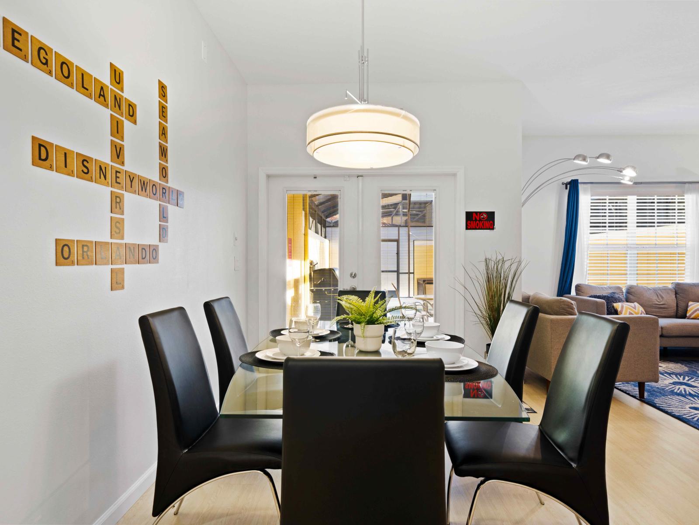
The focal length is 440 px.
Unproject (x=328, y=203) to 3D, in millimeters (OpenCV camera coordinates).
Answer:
(-198, -553, 4148)

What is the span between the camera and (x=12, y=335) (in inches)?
53.4

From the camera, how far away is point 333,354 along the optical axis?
1.90 metres

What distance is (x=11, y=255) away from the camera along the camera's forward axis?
4.42 ft

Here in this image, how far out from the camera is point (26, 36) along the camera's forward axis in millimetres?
1406

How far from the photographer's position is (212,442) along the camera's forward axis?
1616 mm

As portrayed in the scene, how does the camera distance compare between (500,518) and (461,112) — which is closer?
(500,518)

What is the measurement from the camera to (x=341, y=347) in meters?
2.10

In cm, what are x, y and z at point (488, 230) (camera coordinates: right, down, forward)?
(125, -29, 400)

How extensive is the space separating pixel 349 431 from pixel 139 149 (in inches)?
68.5

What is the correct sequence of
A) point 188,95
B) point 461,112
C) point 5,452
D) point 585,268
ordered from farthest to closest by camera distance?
point 585,268
point 461,112
point 188,95
point 5,452

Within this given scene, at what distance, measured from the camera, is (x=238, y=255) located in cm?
375

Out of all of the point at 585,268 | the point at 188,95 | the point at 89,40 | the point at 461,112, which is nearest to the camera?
the point at 89,40

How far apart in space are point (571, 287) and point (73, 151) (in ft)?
18.6

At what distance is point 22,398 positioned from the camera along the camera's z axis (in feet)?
4.57

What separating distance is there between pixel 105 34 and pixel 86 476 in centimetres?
178

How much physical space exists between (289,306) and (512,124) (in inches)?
103

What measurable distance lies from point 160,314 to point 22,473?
620 mm

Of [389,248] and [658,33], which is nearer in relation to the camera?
[658,33]

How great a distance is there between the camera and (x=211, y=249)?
3074mm

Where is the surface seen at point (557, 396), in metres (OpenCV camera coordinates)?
(0.78, 0.50, 1.66)

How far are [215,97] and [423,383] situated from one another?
284cm
